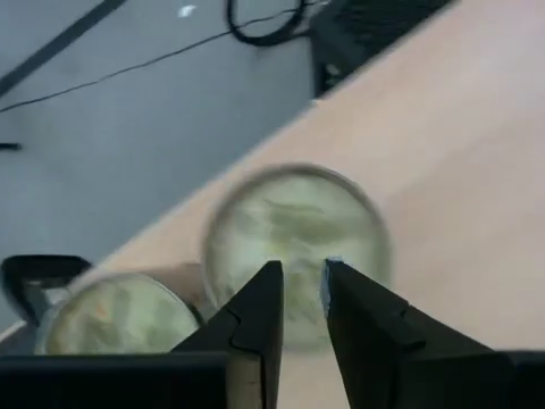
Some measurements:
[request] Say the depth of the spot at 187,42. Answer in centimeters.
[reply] 132.4
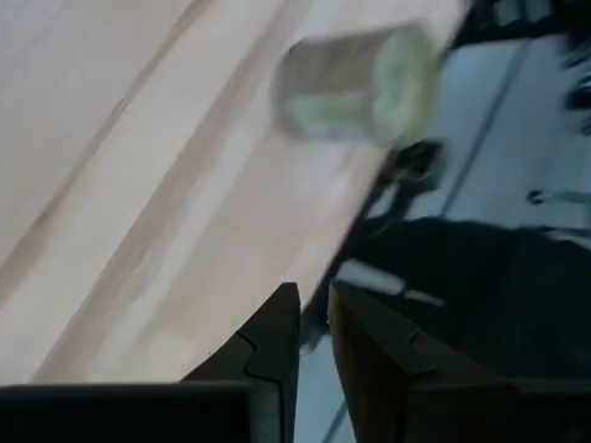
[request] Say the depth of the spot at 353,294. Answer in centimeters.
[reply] 9.6
